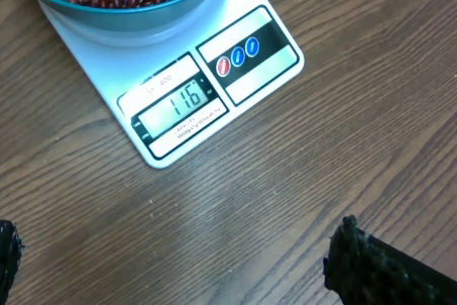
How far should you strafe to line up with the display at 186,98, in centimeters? 0.5 right
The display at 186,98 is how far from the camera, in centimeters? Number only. 24.8
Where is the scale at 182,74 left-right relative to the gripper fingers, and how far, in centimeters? 0.2 right
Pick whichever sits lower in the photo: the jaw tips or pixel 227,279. pixel 227,279
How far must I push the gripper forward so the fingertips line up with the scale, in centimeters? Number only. 16.9
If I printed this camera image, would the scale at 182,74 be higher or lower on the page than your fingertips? higher
